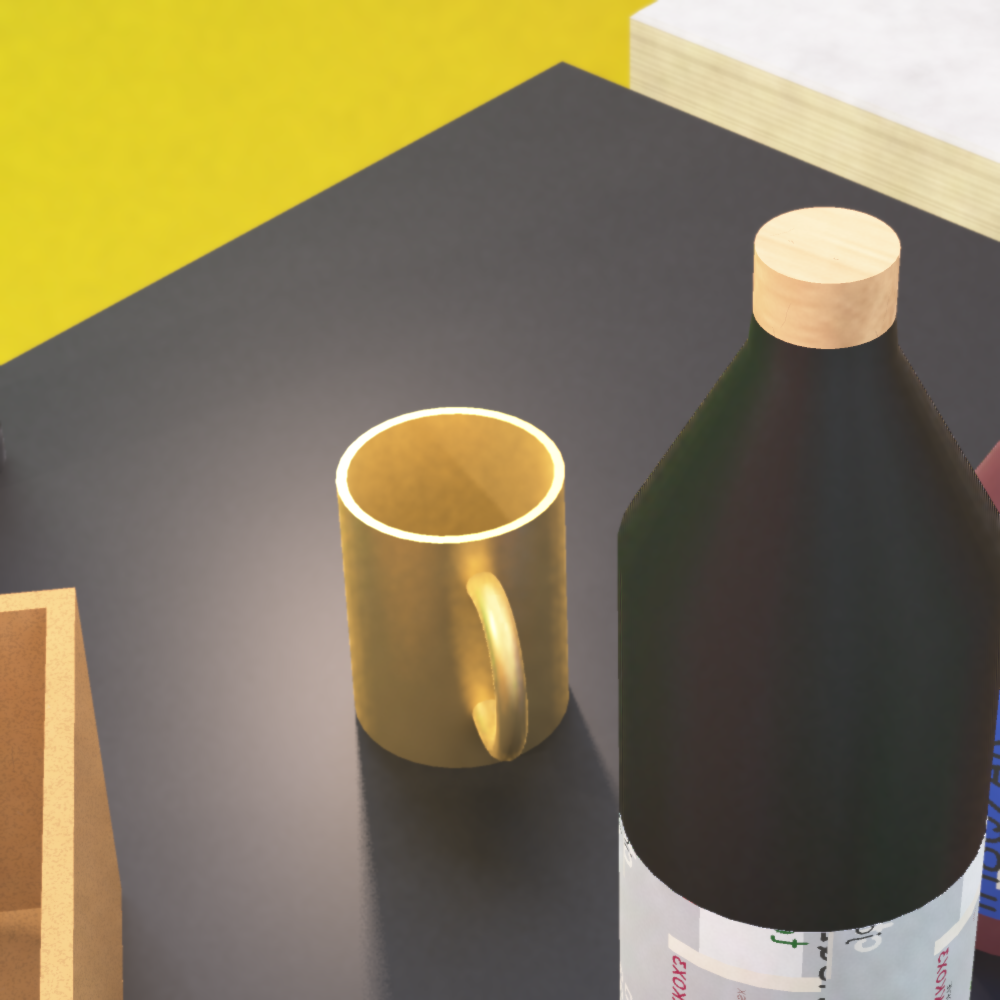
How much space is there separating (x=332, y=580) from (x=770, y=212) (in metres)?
0.299

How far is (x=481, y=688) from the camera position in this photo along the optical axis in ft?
2.956

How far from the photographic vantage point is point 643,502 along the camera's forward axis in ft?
2.057

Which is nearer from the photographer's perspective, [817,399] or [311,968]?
[817,399]

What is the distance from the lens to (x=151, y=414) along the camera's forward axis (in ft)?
3.567

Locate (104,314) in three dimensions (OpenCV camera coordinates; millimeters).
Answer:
(-160, -75, 1145)

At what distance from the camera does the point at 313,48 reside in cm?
291.4

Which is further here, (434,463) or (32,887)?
(434,463)

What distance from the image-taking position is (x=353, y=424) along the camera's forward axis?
107.8 centimetres

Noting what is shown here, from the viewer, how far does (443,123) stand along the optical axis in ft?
9.120

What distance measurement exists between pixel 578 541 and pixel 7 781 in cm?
25.8

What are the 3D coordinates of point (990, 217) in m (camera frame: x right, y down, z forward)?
(0.298, -0.172, 1.717)

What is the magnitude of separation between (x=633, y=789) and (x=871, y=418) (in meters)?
0.116

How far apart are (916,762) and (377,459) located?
1.098 feet

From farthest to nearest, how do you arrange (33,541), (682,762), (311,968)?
(33,541), (311,968), (682,762)

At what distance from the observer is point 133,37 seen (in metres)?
2.946

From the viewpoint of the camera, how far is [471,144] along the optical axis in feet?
4.090

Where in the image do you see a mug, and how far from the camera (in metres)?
[456,588], 0.875 metres
